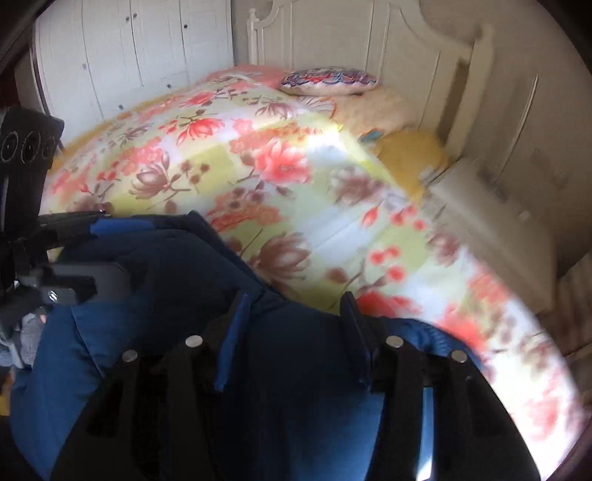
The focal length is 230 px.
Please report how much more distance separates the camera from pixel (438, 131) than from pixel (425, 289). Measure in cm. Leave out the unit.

49.1

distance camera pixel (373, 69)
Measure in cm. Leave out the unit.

71.4

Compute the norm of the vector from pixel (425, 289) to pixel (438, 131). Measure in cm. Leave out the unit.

80.3

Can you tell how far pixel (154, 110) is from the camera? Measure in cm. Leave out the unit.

33.0

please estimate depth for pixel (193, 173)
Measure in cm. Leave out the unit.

24.6

